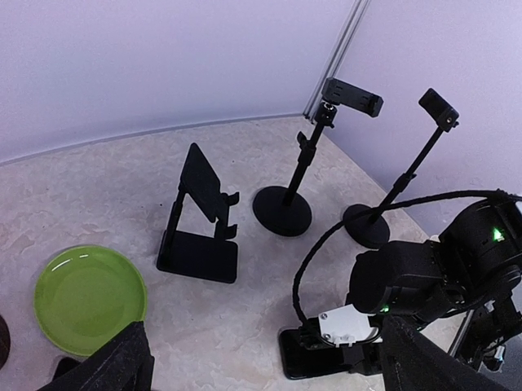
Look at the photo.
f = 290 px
Query: Would a person facing the camera need to reach to their left to get the green plate at <91, 291>?
Result: no
Query: Sorting detections by x descending, would the green plate at <91, 291> come after or before an object sitting exactly at the image centre?
Result: after
